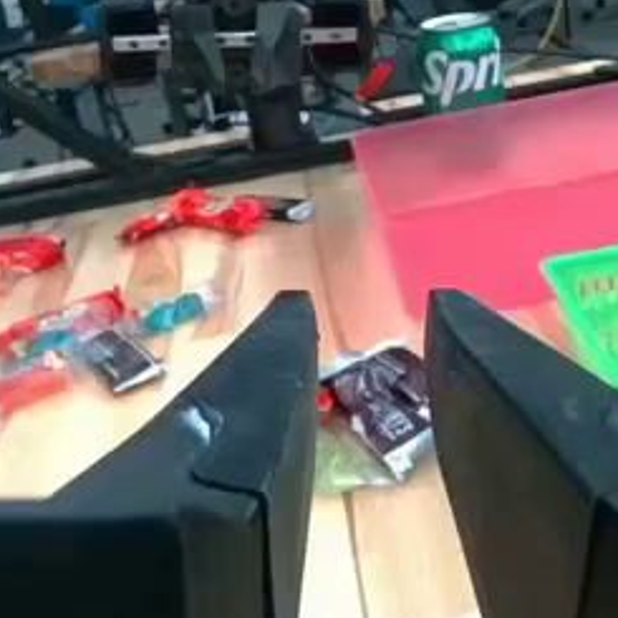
The width of the green can is 6 cm.
The green can sits 63 cm from the camera.
